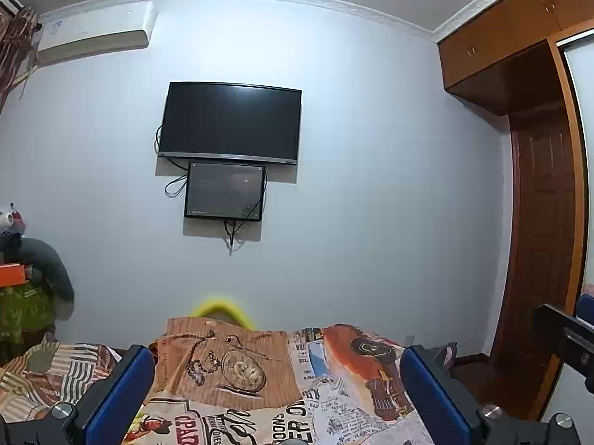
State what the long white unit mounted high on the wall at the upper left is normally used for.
Cooling or heating the room
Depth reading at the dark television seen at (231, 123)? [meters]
Roughly 1.42 m from the viewpoint.
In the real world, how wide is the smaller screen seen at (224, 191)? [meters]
0.39 m or so.
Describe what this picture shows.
A room with two dark screens and an air conditioner on a pale wall, wooden cabinets and a door on the right, and patterned fabric in front, seen between two blue-padded gripper fingers.
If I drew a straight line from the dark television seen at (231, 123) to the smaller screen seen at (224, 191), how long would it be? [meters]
0.37 m
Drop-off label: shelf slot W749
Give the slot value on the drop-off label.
The slot value is W749.
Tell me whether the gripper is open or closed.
The gripper is open.
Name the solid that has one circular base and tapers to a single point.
A cone
